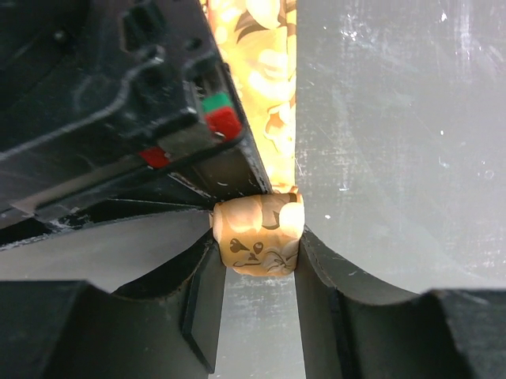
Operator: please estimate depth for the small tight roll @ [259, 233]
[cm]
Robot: 12
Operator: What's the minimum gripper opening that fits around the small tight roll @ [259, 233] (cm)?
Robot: 3
